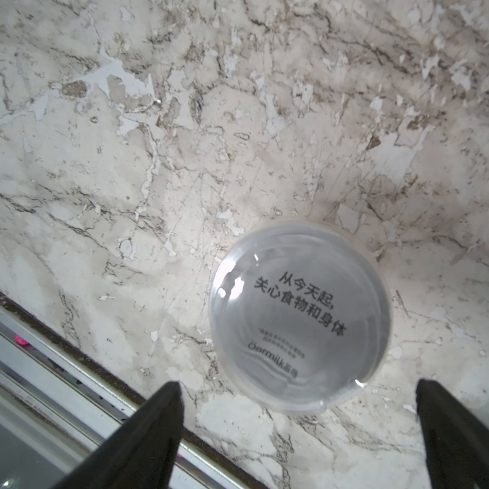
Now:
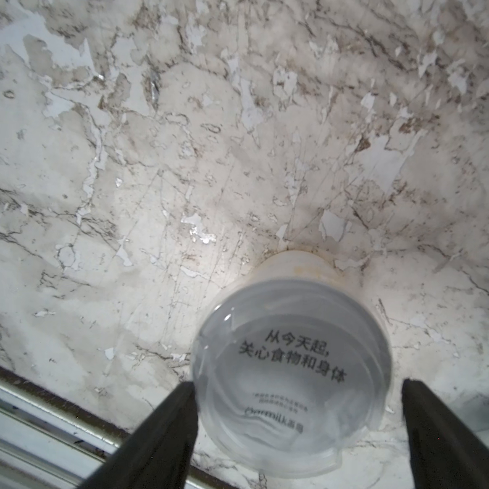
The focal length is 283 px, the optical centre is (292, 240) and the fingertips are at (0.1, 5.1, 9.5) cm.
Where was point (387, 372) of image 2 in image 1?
[384, 336]
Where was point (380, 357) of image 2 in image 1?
[381, 319]
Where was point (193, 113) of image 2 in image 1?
[228, 125]
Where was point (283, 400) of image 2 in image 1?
[284, 343]
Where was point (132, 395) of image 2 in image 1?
[171, 377]
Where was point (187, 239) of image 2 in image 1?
[221, 232]
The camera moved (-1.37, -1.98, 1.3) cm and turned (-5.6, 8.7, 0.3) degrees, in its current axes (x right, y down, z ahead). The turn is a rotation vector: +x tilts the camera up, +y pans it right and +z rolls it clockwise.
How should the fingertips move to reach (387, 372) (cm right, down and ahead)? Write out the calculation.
Match in image 1: (384, 336)
Lens distortion: small
Without the rotation = (384, 336) rotated by (5.6, -8.7, -0.3) degrees = (337, 303)
Disparity in y = 303 − 372 = -69 px
Pixels from centre = 303 − 240 = 63 px
Depth = (focal length × move down − pixels from centre × move ahead) ÷ disparity = (283 × (-1.98) − 63 × 1.3) ÷ (-69) = (-560.34 − 81.9) ÷ (-69) = -642.24 ÷ (-69) = 9.3 cm
Right of the camera ≈ 3.1 cm
Down from the camera ≈ 4.1 cm
Offset = (right, down, depth) − fingertips = (3.1, 4.1, 9.3) − (0.1, 5.1, 9.5) = (3.0, -1.0, -0.2) cm
Between the fingers? maybe
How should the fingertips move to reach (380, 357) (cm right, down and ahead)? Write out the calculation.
Match in image 1: (381, 319)
Lens distortion: small
Without the rotation = (381, 319) rotated by (5.6, -8.7, -0.3) degrees = (335, 287)
Disparity in y = 287 − 357 = -70 px
Pixels from centre = 287 − 240 = 47 px
Depth = (focal length × move down − pixels from centre × move ahead) ÷ disparity = (283 × (-1.98) − 47 × 1.3) ÷ (-70) = (-560.34 − 61.1) ÷ (-70) = -621.44 ÷ (-70) = 8.9 cm
Right of the camera ≈ 2.8 cm
Down from the camera ≈ 3.4 cm
Offset = (right, down, depth) − fingertips = (2.8, 3.4, 8.9) − (0.1, 5.1, 9.5) = (2.7, -1.7, -0.6) cm
Between the fingers? maybe
